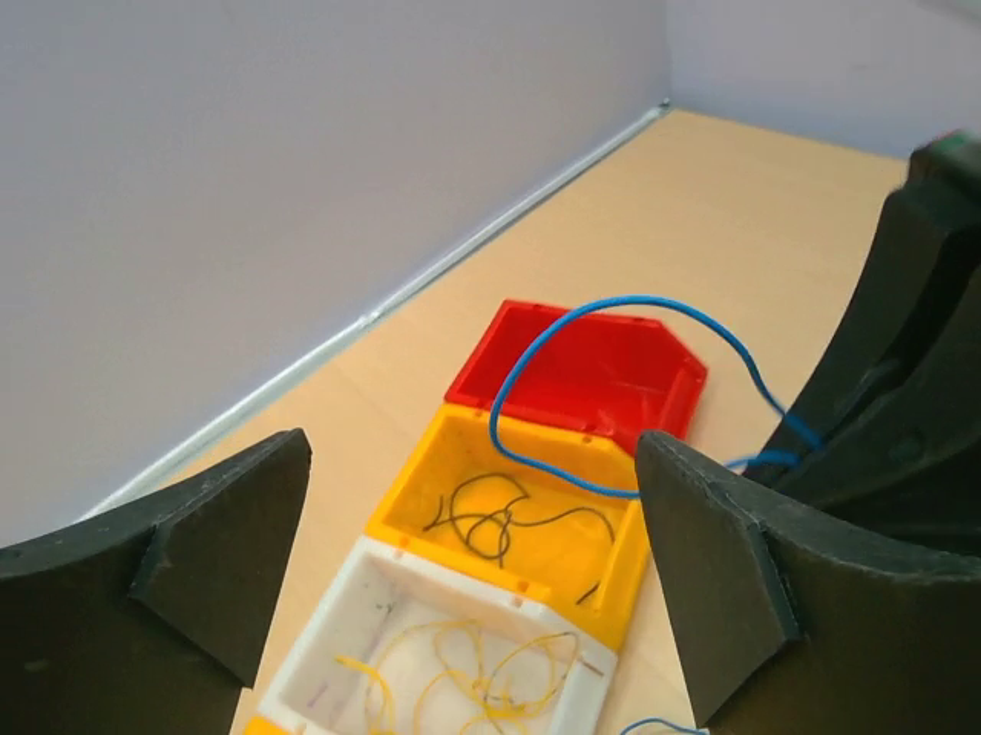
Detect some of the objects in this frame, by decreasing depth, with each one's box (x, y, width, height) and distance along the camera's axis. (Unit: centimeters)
- red plastic bin: [446, 300, 261, 156]; 53.3 cm
- yellow plastic bin: [365, 404, 285, 247]; 49.4 cm
- black cable: [422, 472, 193, 133]; 47.7 cm
- white plastic bin: [259, 537, 359, 198]; 42.5 cm
- yellow cable: [336, 620, 243, 115]; 38.6 cm

